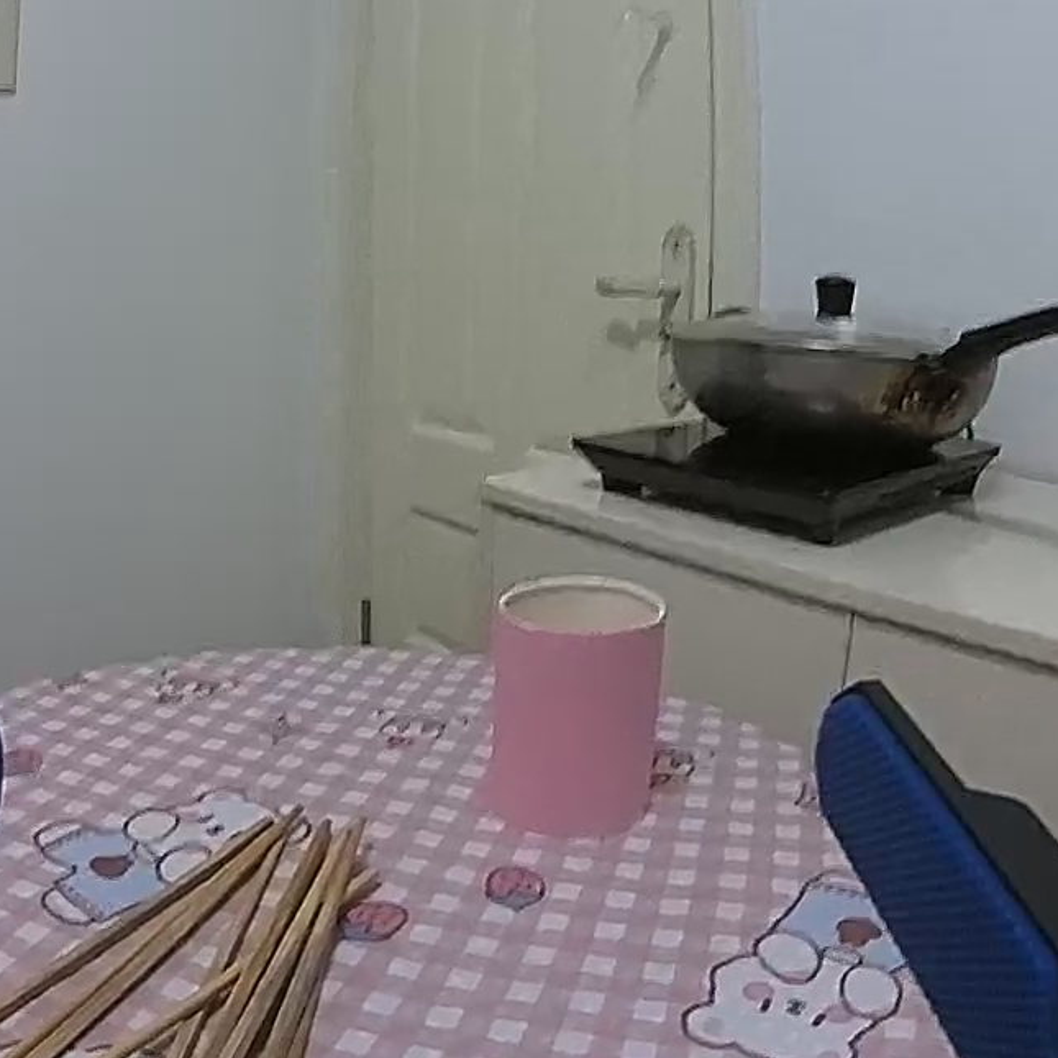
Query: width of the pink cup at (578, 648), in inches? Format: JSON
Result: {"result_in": 3.0}
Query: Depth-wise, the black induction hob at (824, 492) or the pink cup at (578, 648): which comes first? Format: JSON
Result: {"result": "pink cup"}
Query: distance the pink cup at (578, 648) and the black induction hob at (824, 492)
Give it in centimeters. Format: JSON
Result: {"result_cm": 35.8}
